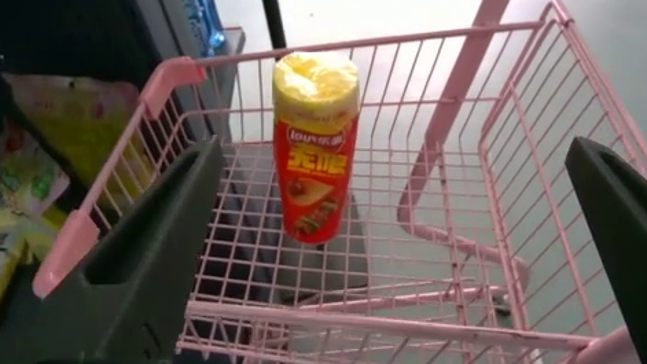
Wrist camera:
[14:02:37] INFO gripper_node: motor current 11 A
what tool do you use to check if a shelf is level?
a spirit level

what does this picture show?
a red and yellow snack container is over a pink wire basket, with dark gripper fingers at the left and right edges.

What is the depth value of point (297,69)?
36 centimeters

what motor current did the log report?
11 A

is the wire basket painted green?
no, it's pink

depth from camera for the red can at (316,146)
39 centimeters

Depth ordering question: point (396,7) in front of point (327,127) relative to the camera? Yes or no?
no

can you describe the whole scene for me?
a pink wire basket fills most of the view, with a red and yellow snack container near its middle. dark gripper fingers come in from both sides, and some colourful packages sit in the shadows on the left. the floor behind the basket is pale and a bit shiny.

